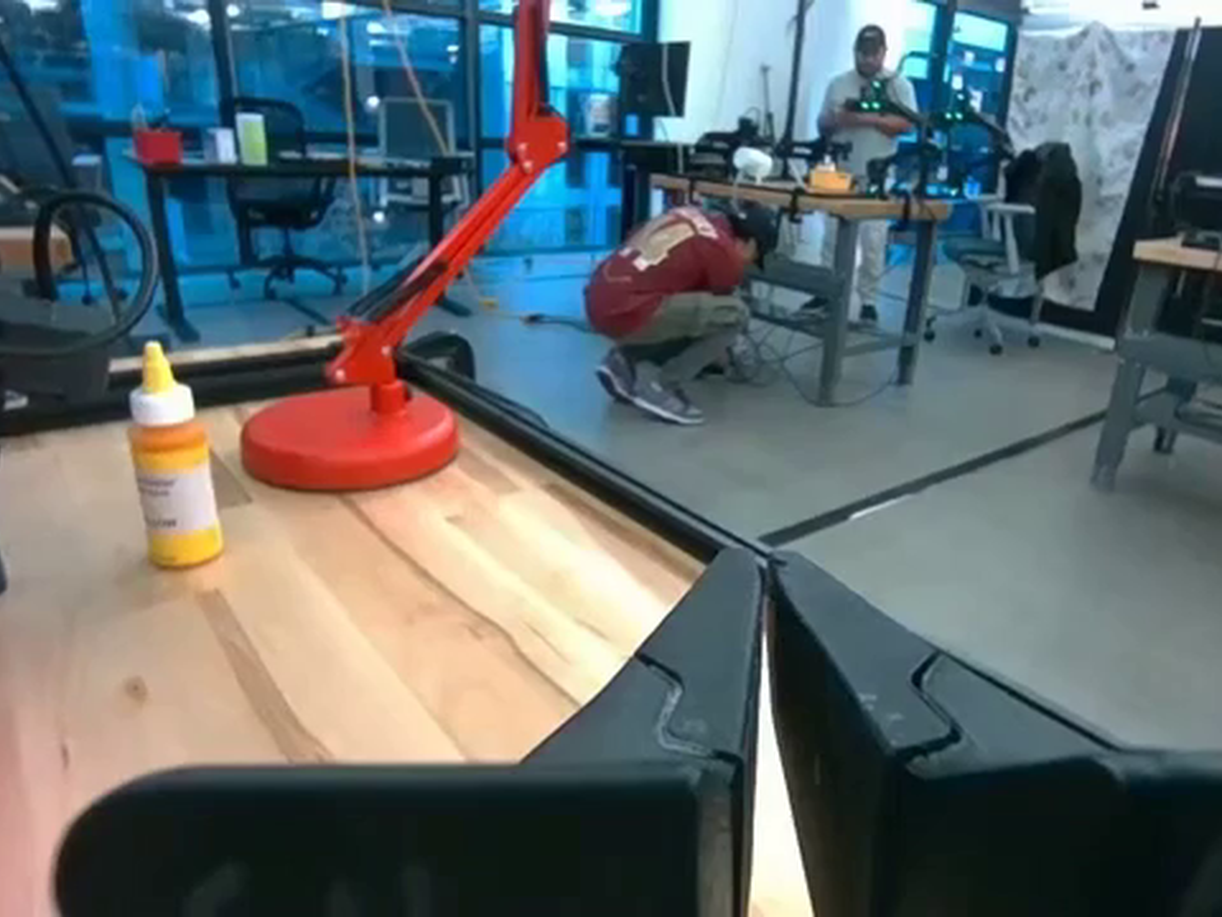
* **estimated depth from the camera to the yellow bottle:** 16.8 inches
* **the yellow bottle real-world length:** 4.7 inches
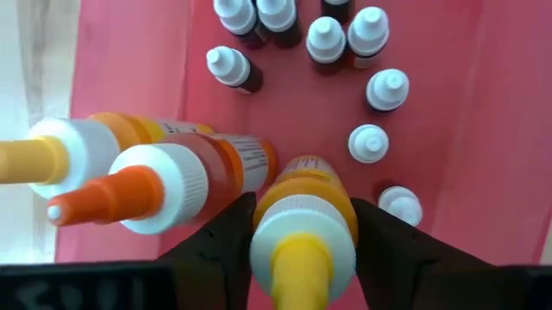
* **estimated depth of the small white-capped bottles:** 4.9 inches
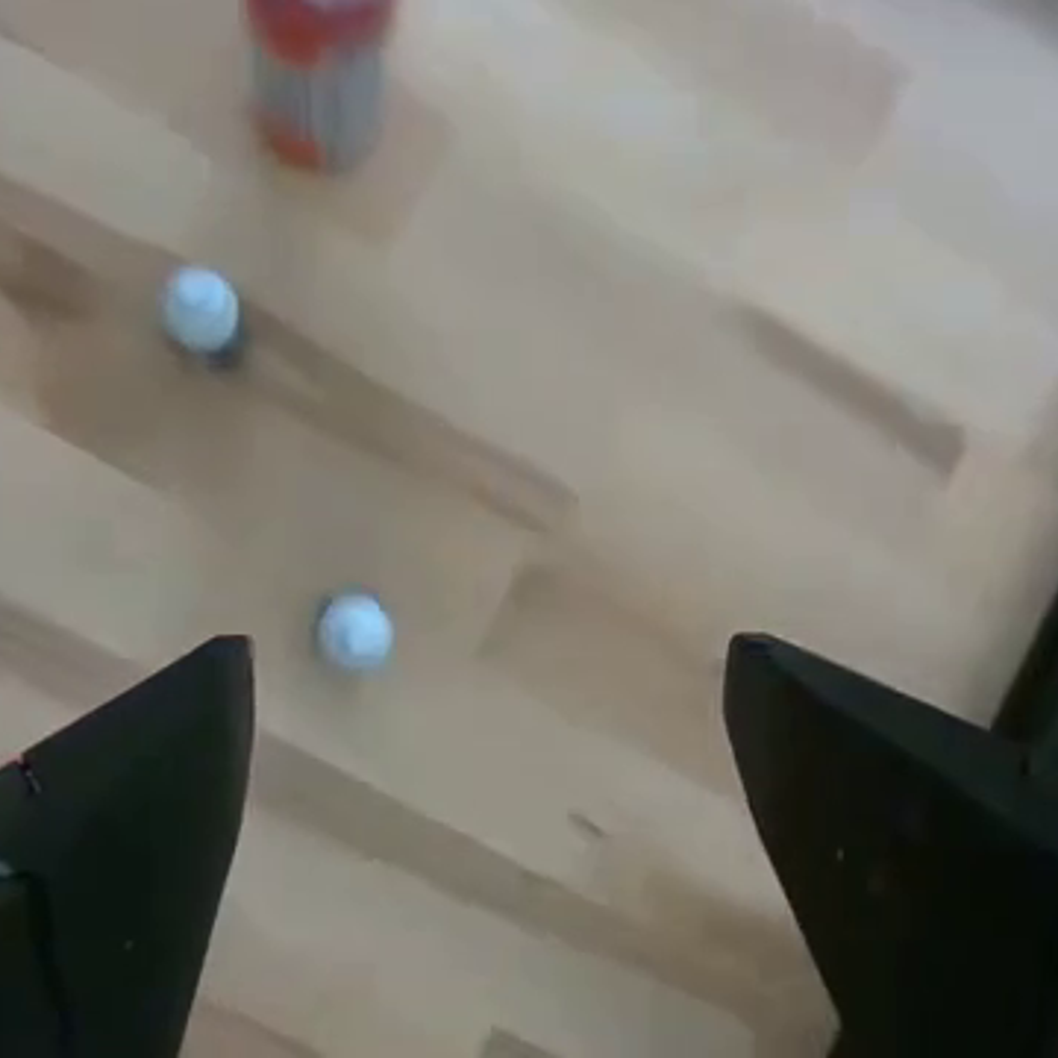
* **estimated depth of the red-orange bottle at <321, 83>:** 8.8 inches
